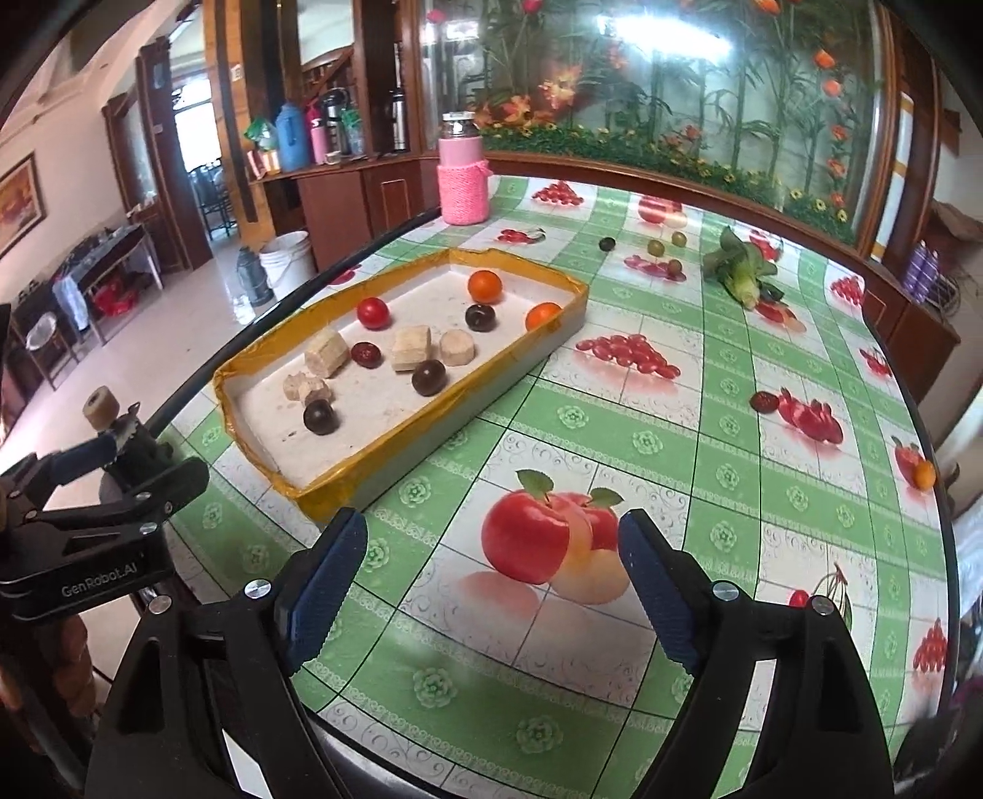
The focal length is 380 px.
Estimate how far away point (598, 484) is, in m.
0.23
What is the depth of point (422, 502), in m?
0.22
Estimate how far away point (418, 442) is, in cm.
22.0
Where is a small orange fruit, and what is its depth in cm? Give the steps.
Location: (544, 311)
Opposite edges: (524, 322), (557, 304)
Span in the image = sqrt((557 - 524)^2 + (322 - 304)^2) = 38 px
True span: about 3.2 cm
Distance from the camera = focal length * true span / span in the image = 380 * 3.2 / 38 = 32.0 cm
